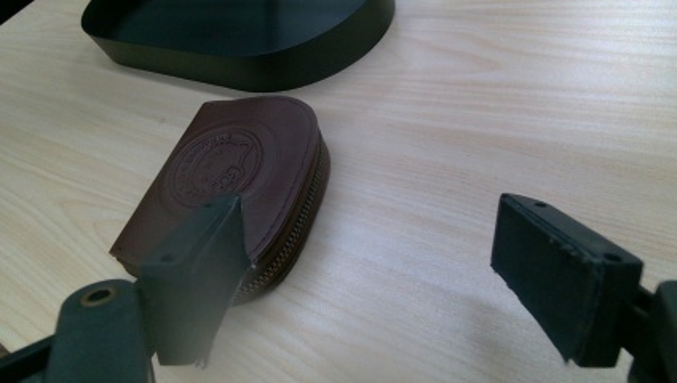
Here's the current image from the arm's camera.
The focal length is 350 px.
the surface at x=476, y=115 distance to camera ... 18 cm.
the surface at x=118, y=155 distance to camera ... 24 cm.
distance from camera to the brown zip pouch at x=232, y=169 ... 16 cm.
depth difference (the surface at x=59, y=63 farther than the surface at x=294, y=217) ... 19 cm.
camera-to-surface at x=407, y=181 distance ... 17 cm.
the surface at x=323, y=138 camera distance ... 18 cm.
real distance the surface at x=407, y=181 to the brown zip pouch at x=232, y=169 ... 8 cm.
